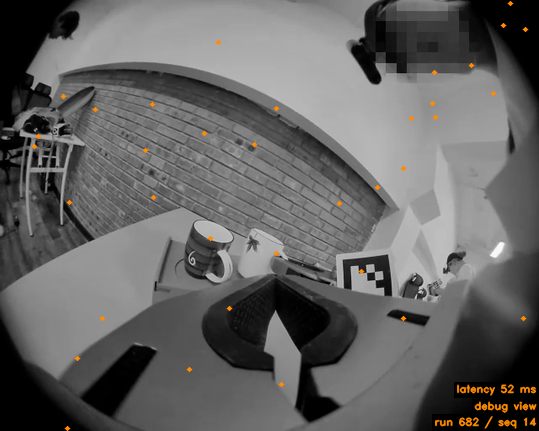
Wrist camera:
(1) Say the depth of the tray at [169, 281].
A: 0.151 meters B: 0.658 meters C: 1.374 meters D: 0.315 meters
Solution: A
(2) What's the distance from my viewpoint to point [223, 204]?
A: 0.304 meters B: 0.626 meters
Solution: B
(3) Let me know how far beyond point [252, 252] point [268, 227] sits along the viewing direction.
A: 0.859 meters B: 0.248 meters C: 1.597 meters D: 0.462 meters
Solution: D
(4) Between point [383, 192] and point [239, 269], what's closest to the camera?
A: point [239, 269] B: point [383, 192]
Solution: A
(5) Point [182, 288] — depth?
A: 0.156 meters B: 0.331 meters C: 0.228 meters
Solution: A
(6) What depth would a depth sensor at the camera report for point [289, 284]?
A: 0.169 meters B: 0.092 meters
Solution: B
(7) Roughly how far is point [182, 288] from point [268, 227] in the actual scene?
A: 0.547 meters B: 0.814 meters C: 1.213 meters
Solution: A
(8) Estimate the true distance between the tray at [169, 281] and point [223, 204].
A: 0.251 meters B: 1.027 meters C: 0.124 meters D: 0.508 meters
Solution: D
